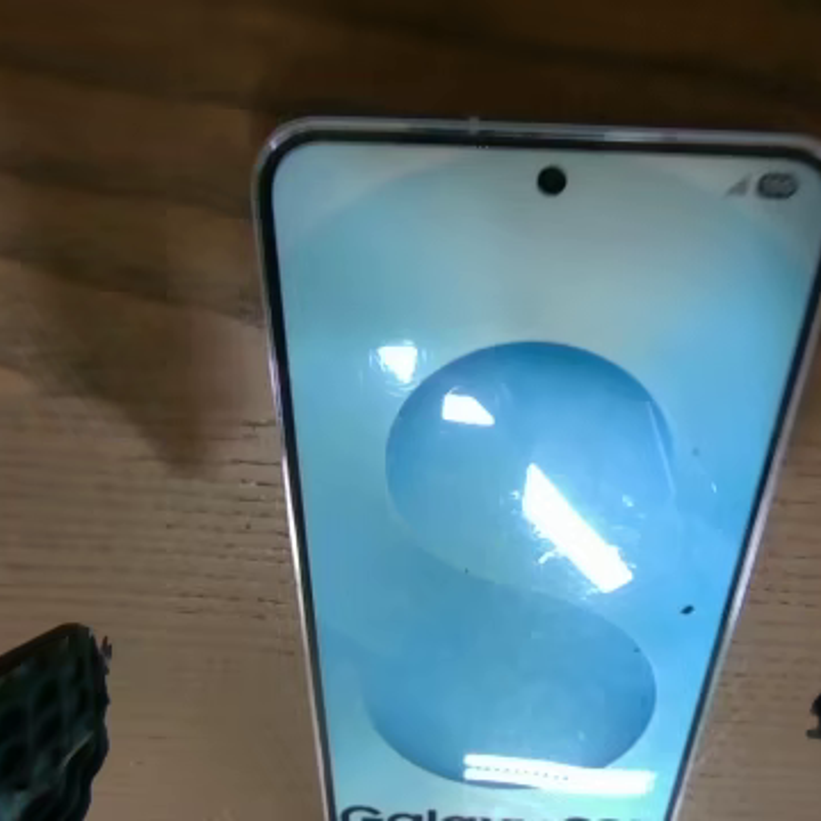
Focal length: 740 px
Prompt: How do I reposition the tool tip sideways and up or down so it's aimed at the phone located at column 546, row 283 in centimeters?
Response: 1 centimetre to the right / 5 centimetres up

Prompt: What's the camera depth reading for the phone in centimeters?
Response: About 9 centimetres

